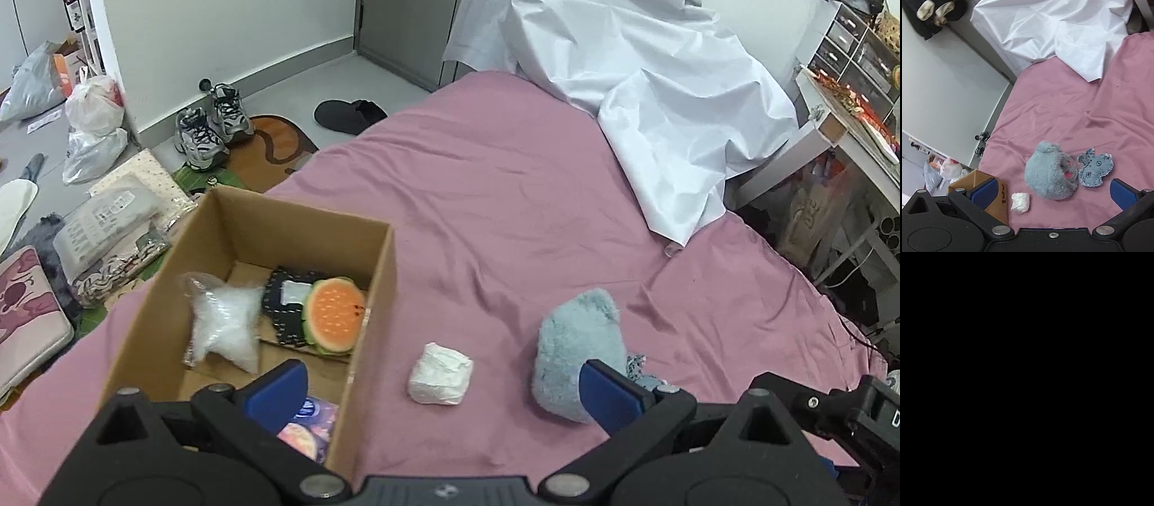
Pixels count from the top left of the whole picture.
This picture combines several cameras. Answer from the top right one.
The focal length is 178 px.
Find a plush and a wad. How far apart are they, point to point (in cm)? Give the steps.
Plush: at (1049, 172), depth ≈ 26.2 cm
Wad: at (1021, 203), depth ≈ 32.5 cm
Gap in the image plane ≈ 9.4 cm
Depth gap = 32.5 − 26.2 = 6.3 cm
Straight-line distance = √(gap in the image plane² + depth gap²) = √(9.4² + 6.3²) = 11.3 cm
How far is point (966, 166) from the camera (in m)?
1.373
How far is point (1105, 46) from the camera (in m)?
0.376
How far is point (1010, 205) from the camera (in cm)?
37.0
